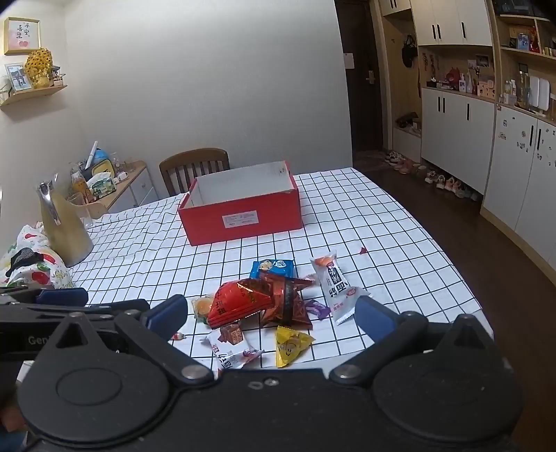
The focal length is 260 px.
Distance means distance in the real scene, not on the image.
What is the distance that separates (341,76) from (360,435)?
1588 mm

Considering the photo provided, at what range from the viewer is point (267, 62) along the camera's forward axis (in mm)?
1164

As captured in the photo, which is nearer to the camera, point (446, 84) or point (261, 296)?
point (261, 296)

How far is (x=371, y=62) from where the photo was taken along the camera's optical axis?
242.5 centimetres

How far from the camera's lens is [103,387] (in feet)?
0.14

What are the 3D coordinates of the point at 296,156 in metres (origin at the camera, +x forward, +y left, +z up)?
(1.493, -0.147, 0.485)

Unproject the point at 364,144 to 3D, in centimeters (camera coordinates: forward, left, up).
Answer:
(301.6, -118.4, 119.3)

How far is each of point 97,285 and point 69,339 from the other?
60.6 centimetres

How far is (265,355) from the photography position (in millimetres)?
346

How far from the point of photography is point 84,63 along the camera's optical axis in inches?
37.37

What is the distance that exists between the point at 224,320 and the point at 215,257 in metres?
0.21

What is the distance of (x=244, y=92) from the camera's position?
4.096 ft

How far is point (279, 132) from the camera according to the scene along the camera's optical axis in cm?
140.3

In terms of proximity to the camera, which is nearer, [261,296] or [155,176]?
[261,296]

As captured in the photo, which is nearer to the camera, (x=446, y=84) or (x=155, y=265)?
(x=155, y=265)

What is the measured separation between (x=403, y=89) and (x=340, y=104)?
193.1 cm

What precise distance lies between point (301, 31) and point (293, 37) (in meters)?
0.06

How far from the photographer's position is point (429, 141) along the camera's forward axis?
2.12 metres

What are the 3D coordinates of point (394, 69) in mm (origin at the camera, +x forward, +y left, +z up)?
(2343, -1449, 1994)

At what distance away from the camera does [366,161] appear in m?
2.84

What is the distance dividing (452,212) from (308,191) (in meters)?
1.73

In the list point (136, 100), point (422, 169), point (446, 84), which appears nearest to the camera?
point (136, 100)

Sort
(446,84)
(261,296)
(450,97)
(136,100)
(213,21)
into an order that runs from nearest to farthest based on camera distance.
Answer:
1. (261,296)
2. (213,21)
3. (136,100)
4. (450,97)
5. (446,84)
